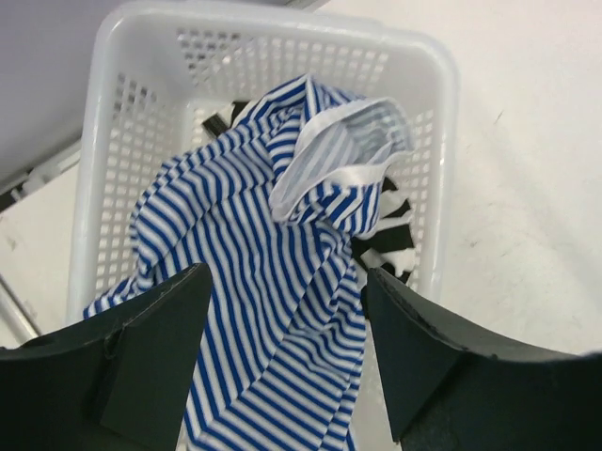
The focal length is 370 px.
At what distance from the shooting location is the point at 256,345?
0.870ft

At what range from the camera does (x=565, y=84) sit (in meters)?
0.384

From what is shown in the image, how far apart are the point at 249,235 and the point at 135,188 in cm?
11.1

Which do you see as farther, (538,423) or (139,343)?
(139,343)

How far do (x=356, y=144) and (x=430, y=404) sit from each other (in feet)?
0.708

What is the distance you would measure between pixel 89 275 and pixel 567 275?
458 mm

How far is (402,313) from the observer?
0.311 feet

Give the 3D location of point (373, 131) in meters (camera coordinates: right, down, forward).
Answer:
(0.055, -0.072, 0.269)

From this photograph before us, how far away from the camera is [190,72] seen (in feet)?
1.084

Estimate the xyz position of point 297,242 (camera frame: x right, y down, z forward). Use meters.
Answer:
(-0.001, 0.010, 0.273)

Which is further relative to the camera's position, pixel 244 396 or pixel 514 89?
pixel 514 89

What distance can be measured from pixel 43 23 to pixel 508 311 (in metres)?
0.478

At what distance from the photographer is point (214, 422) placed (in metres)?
0.257

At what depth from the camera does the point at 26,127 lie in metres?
0.340

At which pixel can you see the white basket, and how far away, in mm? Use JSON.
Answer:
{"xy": [283, 19], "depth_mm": 268}

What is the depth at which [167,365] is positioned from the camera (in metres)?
0.104

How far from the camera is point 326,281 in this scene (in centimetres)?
27.0

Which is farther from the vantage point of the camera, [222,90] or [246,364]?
[222,90]
